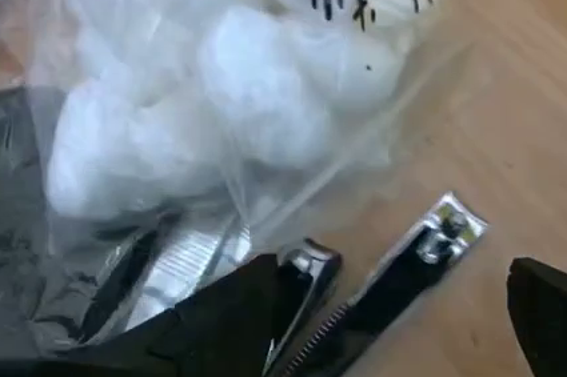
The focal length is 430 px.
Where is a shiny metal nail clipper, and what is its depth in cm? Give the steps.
Location: (378, 304)
Edge pixels: (348, 301), (381, 332)
Size in the image = sqrt((381 - 348)^2 + (332 - 301)^2) = 45 px
Actual size: about 1.2 cm
Depth = focal length * actual size / size in the image = 430 * 1.2 / 45 = 11.5 cm
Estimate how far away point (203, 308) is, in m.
0.074
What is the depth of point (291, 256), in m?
0.116
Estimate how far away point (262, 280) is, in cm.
9.1
